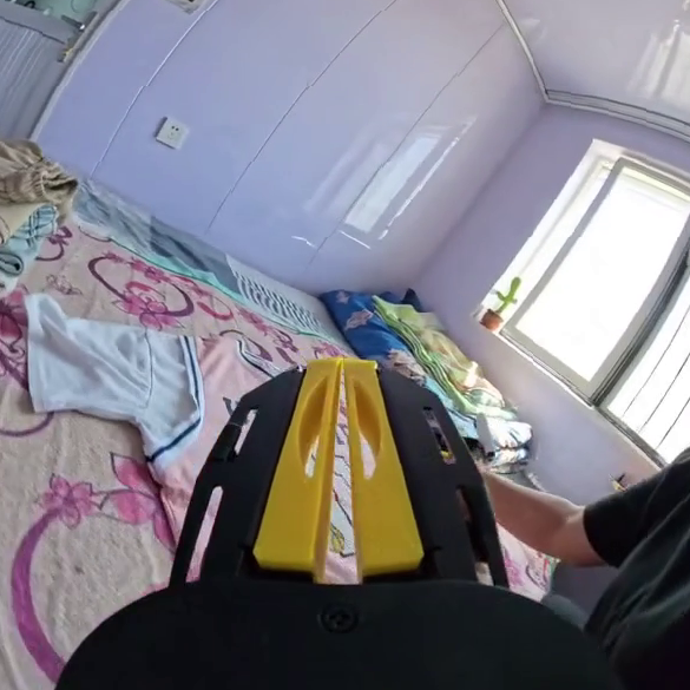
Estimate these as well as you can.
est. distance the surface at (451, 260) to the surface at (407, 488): 8 feet
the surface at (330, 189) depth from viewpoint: 6 feet
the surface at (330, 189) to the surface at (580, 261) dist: 5 feet
